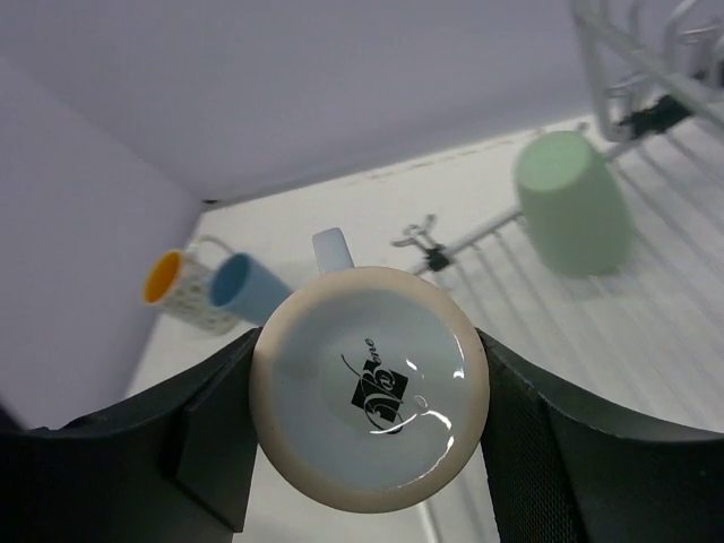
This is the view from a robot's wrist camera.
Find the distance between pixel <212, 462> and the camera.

Around 9.4 cm

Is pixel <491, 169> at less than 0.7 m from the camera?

Yes

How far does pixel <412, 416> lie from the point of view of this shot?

Around 11.6 cm

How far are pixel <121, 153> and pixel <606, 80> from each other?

Around 79.8 cm

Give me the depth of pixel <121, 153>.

Around 80.7 cm

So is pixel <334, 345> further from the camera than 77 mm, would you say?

Yes

